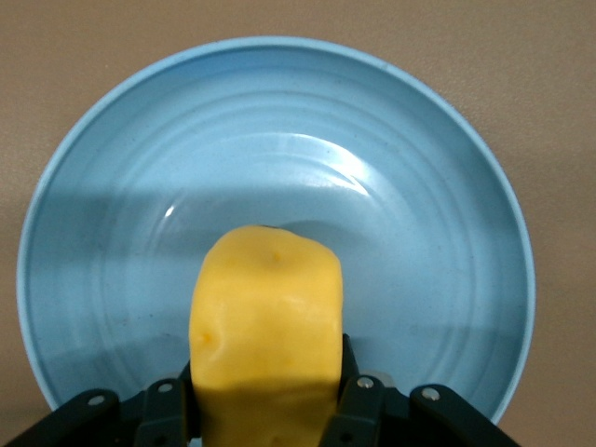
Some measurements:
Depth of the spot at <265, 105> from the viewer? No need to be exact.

14 centimeters

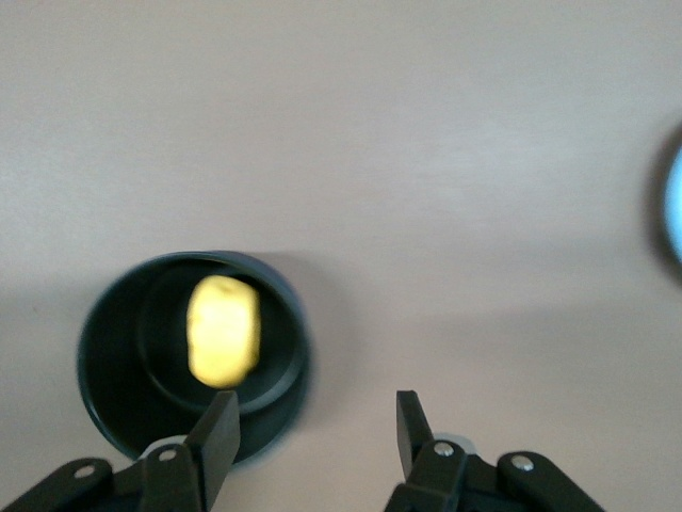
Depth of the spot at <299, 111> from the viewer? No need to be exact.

37 centimeters

